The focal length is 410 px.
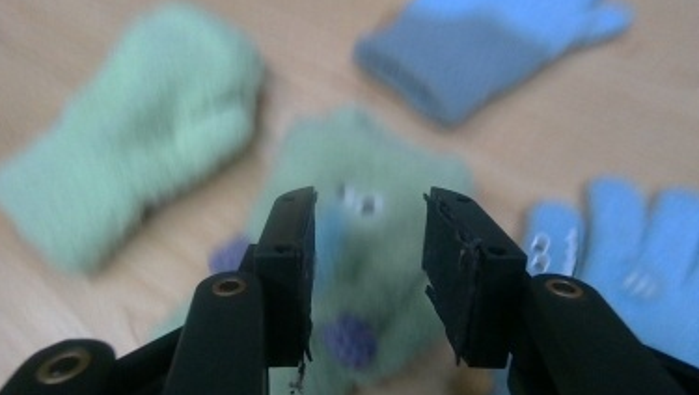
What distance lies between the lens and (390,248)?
0.139 metres

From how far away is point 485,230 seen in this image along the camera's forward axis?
8.2cm

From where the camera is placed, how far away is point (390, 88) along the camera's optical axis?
0.603ft

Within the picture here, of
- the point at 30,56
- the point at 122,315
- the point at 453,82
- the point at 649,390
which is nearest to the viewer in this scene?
the point at 649,390

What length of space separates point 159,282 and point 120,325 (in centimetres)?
1.9

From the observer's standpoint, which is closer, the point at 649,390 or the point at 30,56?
the point at 649,390

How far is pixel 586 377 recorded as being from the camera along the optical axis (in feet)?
0.166

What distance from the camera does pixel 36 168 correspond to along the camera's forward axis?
0.473ft

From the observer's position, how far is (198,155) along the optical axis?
149 millimetres

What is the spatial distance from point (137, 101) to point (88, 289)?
7.1 centimetres

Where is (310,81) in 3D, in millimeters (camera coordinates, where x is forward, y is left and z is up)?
(186, 18, 53)

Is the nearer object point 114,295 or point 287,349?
point 287,349

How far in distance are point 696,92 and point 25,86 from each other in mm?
305

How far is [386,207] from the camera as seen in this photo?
0.486ft

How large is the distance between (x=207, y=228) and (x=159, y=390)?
100 millimetres

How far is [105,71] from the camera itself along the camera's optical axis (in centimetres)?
16.3

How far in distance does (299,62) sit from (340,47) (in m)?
0.021

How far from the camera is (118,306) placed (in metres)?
0.140

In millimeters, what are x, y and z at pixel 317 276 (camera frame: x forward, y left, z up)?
(135, 11, -27)

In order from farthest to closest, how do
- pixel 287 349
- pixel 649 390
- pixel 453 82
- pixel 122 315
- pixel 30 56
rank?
1. pixel 30 56
2. pixel 453 82
3. pixel 122 315
4. pixel 287 349
5. pixel 649 390

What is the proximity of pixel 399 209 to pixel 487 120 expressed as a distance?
0.206ft

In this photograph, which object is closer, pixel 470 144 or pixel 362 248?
pixel 362 248

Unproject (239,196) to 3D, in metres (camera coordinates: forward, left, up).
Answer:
(0.160, 0.044, 0.000)
